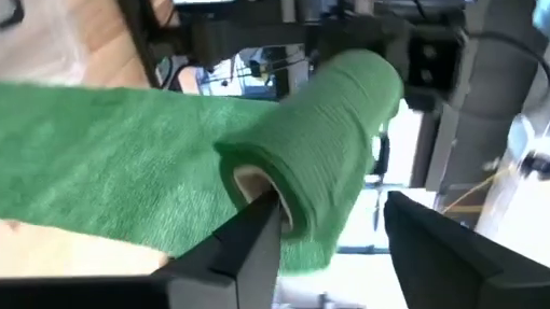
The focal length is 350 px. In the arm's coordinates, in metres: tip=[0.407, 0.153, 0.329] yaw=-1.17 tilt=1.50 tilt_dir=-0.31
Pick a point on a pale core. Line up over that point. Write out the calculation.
Pale core: at (257, 178)
Spot straight below the gripper: (318, 205)
Offset right in the picture ≈ -0.003 m
Offset up in the picture ≈ 0.009 m
Picture right, in the arm's axes = (cos(yaw), sin(yaw)) = (cos(-1.17), sin(-1.17)) = (0.390, -0.921)
Picture up, in the arm's axes = (-sin(yaw), cos(yaw)) = (0.921, 0.390)
Move = offset right * picture right + offset up * picture up = -0.003 * (0.390, -0.921) + 0.009 * (0.921, 0.390) = (0.007, 0.006) m
Goal = tip + move = (0.407, 0.153) + (0.007, 0.006) = (0.414, 0.159) m
Length of the move = sqrt(0.007^2 + 0.006^2) = 0.009 m
Lined up before the move (within 0.02 m)? 0.009 < 0.02, so yes
